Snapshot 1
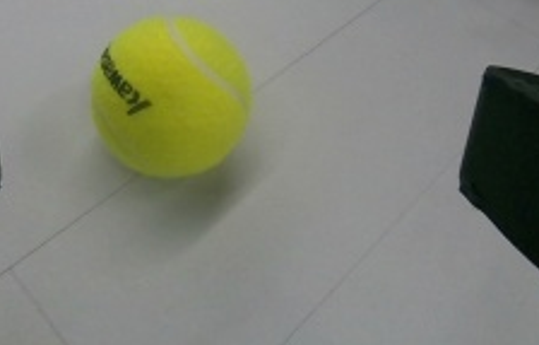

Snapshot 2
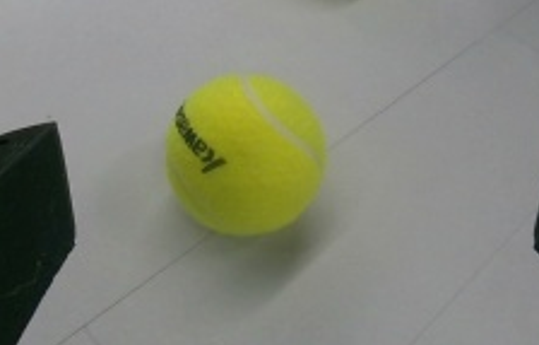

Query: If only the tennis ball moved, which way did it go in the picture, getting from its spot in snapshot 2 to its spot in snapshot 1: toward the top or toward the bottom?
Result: Toward the top
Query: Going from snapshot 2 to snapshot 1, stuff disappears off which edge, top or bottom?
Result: Top
